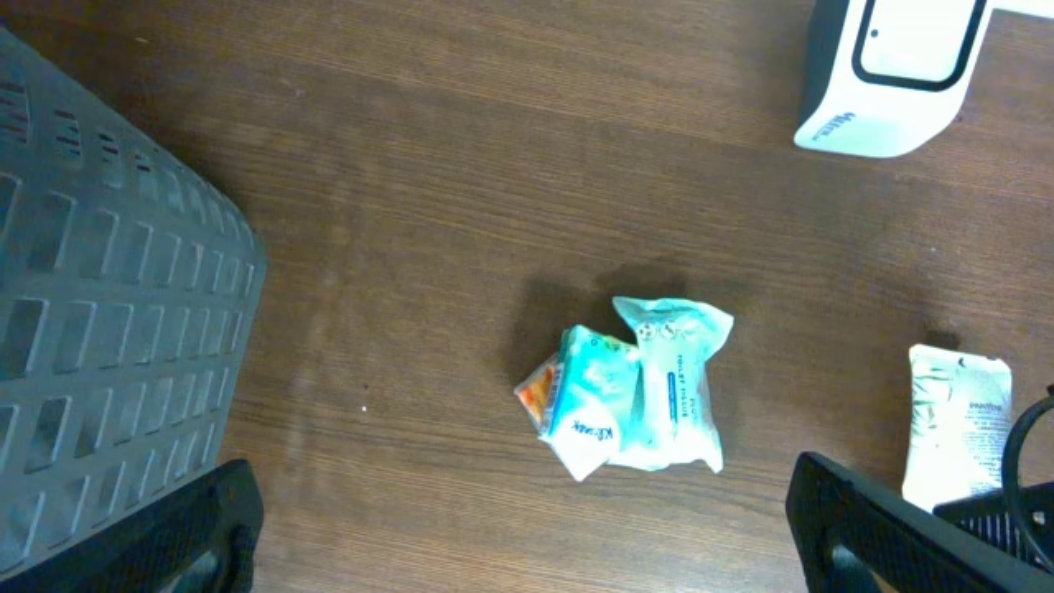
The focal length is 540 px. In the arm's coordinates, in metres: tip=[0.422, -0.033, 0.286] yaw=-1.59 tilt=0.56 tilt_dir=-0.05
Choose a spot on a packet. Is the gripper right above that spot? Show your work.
Packet: at (960, 381)
Going straight down, the gripper lands at: (516, 388)
Offset right in the image ≈ 0.292 m
Offset up in the image ≈ 0.009 m
Image right, in the arm's axes = (cos(yaw), sin(yaw)) = (cos(-1.59), sin(-1.59)) = (-0.019, -1.000)
Image up, in the arm's axes = (-sin(yaw), cos(yaw)) = (1.000, -0.019)
Move = offset right × image right + offset up × image up = 0.292 × (-0.019, -1.000) + 0.009 × (1.000, -0.019) = (0.003, -0.292) m
Target = tip + move = (0.422, -0.033) + (0.003, -0.292) = (0.425, -0.325) m
Length of the move = √(0.003² + (-0.292)²) = 0.292 m
Lined up (within 0.02 m)? 0.292 ≥ 0.02, so no
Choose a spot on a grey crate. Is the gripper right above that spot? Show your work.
Grey crate: at (134, 262)
Going straight down, the gripper lands at: (516, 388)
Offset right in the image ≈ -0.167 m
Offset up in the image ≈ 0.061 m
Image right, in the arm's axes = (cos(yaw), sin(yaw)) = (cos(-1.59), sin(-1.59)) = (-0.019, -1.000)
Image up, in the arm's axes = (-sin(yaw), cos(yaw)) = (1.000, -0.019)
Move = offset right × image right + offset up × image up = -0.167 × (-0.019, -1.000) + 0.061 × (1.000, -0.019) = (0.064, 0.166) m
Target = tip + move = (0.422, -0.033) + (0.064, 0.166) = (0.486, 0.133) m
Length of the move = √(0.064² + 0.166²) = 0.178 m
Lined up (within 0.02 m)? 0.178 ≥ 0.02, so no
